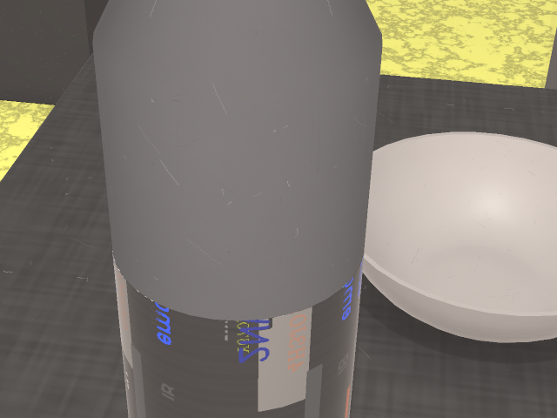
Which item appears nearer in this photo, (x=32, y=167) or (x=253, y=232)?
(x=253, y=232)

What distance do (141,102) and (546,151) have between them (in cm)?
38.5

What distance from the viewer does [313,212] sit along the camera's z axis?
28.4 centimetres

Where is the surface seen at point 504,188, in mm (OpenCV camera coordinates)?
(143, -13, 602)

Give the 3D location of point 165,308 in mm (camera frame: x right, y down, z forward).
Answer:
(-36, 32, 304)

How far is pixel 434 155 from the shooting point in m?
0.60

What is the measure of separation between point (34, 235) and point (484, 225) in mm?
281

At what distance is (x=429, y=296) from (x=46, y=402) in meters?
0.20

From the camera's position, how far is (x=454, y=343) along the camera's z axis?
1.709ft

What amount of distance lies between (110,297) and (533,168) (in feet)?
0.89

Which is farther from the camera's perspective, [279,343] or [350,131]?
[279,343]

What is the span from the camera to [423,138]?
0.60 meters

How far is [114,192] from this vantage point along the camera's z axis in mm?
299

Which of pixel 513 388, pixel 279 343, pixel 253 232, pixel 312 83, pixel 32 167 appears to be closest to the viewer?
pixel 312 83

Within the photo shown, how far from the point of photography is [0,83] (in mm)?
2120

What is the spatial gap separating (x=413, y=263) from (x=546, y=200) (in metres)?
0.10

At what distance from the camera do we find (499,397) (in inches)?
19.22

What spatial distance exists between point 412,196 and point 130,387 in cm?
29.3

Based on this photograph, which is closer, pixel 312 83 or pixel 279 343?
pixel 312 83

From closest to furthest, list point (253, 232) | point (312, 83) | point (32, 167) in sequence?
1. point (312, 83)
2. point (253, 232)
3. point (32, 167)

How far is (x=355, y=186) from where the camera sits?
0.967ft

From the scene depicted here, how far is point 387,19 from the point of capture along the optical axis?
8.431 feet

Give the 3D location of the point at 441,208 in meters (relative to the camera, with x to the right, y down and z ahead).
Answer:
(0.103, 0.000, 0.601)
